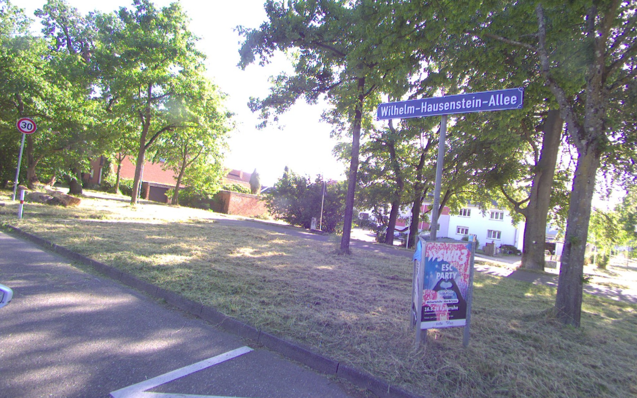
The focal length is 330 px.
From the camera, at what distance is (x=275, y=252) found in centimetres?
887

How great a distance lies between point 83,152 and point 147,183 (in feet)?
63.9

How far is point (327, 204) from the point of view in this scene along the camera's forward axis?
71.2 feet

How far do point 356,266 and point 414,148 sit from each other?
17515 millimetres

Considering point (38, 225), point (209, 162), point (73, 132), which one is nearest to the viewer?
point (38, 225)

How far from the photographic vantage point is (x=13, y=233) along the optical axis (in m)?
7.98

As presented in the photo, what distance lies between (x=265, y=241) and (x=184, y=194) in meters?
24.0

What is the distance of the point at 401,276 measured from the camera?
7.55 meters

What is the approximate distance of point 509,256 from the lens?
39.5 meters

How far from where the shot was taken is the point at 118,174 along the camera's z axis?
34121mm

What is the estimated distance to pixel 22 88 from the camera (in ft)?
51.2

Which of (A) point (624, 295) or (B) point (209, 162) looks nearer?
(A) point (624, 295)

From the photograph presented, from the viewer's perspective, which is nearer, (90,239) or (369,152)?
(90,239)

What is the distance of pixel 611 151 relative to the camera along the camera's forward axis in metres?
4.49

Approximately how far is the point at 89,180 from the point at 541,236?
4764 centimetres

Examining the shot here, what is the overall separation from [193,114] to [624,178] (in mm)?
22341

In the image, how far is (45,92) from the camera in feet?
53.8

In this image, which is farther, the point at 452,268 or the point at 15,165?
the point at 15,165

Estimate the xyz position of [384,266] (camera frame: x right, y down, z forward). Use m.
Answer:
(1.73, 1.52, 8.75)

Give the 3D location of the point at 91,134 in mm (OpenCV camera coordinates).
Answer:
(-13242, -4121, 19005)

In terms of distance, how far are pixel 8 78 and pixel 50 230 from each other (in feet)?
40.9

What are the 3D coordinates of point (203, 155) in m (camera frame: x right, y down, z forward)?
(-10.58, -4.56, 29.63)

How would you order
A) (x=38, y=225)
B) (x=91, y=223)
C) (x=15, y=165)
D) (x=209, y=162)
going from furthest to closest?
(x=209, y=162) → (x=15, y=165) → (x=91, y=223) → (x=38, y=225)
